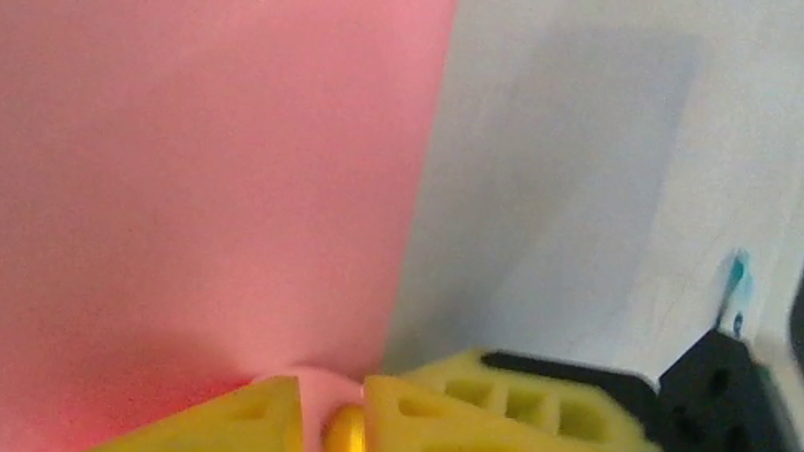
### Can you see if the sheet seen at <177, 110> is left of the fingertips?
Yes.

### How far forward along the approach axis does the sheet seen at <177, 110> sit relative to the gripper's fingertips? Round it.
1 in.

